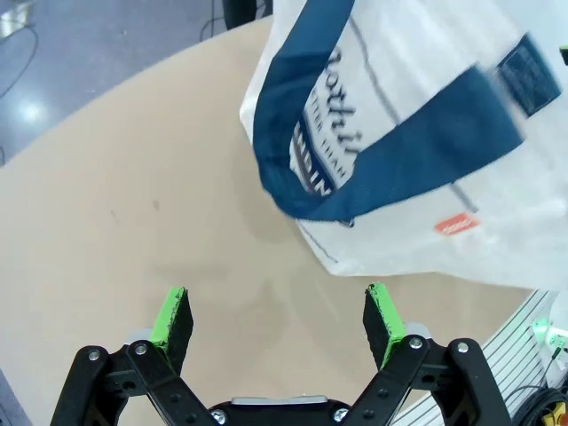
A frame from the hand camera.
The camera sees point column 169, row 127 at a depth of 41 cm.
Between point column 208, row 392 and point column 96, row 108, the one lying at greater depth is point column 96, row 108.
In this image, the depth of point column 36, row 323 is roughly 33 cm.
